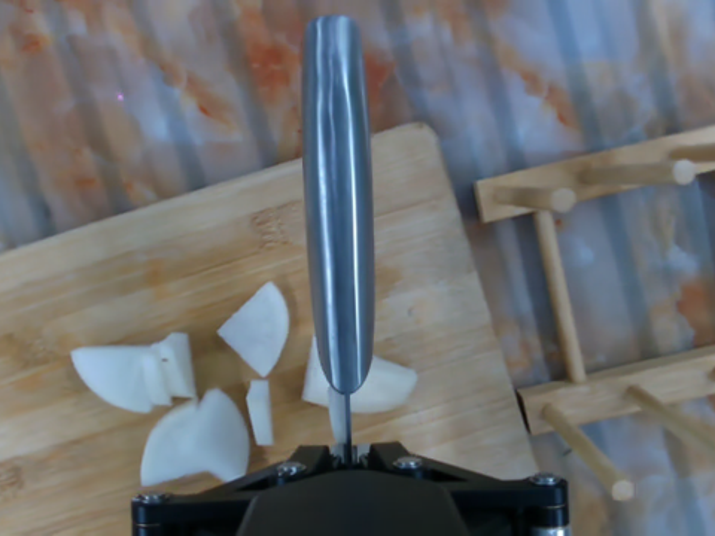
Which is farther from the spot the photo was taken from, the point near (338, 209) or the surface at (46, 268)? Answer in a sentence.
The surface at (46, 268) lies farther out.
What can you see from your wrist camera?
My gripper is holding a metal-handled tool, seemingly a knife, above a wooden cutting board with pieces of white food on it, beside a wooden rack with pegs on a marbled surface.
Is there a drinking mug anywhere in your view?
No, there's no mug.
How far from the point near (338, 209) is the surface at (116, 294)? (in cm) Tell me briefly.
Roughly 21.8 cm in a straight line.
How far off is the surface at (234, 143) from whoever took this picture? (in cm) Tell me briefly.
Approximately 34.3 cm.
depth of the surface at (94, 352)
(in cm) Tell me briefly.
About 32.6 cm.
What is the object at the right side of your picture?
A wooden rack with pegs.
